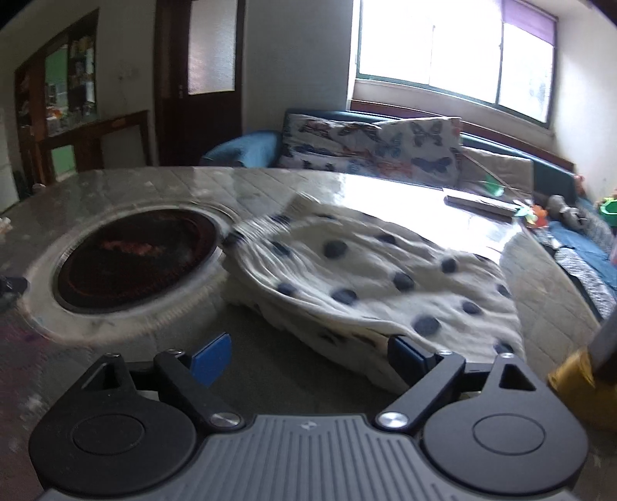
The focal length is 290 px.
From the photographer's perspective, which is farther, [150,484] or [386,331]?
[386,331]

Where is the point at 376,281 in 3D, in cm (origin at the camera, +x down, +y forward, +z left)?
(0.9, 20.2, -4.8)

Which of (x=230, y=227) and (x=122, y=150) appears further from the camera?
(x=122, y=150)

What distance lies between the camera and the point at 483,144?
5.000ft

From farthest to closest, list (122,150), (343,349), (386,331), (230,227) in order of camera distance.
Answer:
1. (122,150)
2. (230,227)
3. (343,349)
4. (386,331)

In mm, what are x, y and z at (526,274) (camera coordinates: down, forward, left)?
(7, 288, -276)

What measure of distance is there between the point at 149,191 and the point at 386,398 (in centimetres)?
49.9

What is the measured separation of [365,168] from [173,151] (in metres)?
1.784

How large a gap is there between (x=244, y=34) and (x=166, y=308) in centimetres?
215.2

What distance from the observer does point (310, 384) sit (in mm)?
171

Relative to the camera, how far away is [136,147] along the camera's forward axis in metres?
2.079

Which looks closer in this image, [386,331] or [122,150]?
[386,331]

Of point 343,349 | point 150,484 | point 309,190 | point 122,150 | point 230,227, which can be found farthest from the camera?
point 122,150

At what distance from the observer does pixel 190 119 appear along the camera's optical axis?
208.6 cm

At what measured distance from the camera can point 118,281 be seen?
0.815ft

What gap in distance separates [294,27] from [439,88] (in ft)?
4.519

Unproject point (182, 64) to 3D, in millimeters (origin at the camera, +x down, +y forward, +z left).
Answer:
(-1810, 1873, 1129)

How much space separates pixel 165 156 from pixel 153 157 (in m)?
0.114

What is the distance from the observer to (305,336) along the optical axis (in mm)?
185

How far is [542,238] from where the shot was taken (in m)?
1.127

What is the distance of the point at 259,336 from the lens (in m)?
0.202

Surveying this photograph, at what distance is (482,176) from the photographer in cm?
144.2

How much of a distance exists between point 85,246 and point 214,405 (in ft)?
1.223
